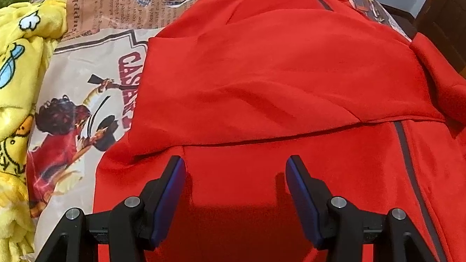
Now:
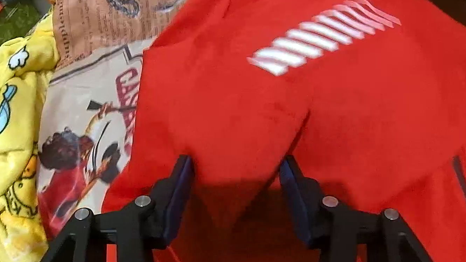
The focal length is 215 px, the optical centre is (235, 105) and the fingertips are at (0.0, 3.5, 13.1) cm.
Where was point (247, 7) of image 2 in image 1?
[249, 18]
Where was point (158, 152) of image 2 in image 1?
[153, 131]
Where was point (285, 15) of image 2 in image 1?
[281, 31]
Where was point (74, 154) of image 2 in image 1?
[69, 121]
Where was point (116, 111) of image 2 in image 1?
[116, 88]
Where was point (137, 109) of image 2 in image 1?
[136, 90]
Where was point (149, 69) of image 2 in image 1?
[152, 57]
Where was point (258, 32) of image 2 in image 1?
[255, 43]
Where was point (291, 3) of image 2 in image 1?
[288, 22]
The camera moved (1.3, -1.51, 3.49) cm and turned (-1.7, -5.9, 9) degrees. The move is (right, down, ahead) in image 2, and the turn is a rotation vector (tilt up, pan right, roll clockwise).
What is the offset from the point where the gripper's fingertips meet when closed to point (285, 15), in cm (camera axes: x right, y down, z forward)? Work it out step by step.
In image 1: (281, 31)
Lens distortion: small
Corrected for the turn = (281, 31) rotated by (1.7, 5.9, -9) degrees = (292, 14)
Shift in x = 292 - 285 = 7 px, too small to triangulate
Estimated depth ~ 17.2 cm
Right of the camera ~ 4.3 cm
Down from the camera ~ -7.9 cm
From the fingertips = (right, down, depth) - fingertips = (4.3, -7.9, 17.2) - (0.0, 3.5, 13.1) = (4.3, -11.4, 4.1) cm
Between the fingers? no
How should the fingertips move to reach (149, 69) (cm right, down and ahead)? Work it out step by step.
In image 1: (152, 57)
Lens distortion: small
Corrected for the turn = (152, 57) rotated by (1.7, 5.9, -9) degrees = (169, 64)
Shift in x = 169 - 149 = 20 px
Pixels from centre = 169 - 235 = -66 px
Depth = (focal length * move right - pixels from centre * move ahead) / shift = (215 * 1.3 - (-66) * 3.49) / 20 = (279.5 - (-230.34)) / 20 = 509.84 / 20 = 25.5 cm
Right of the camera ~ -11.0 cm
Down from the camera ~ -4.7 cm
From the fingertips = (right, down, depth) - fingertips = (-11.0, -4.7, 25.5) - (0.0, 3.5, 13.1) = (-11.0, -8.2, 12.4) cm
Between the fingers? no
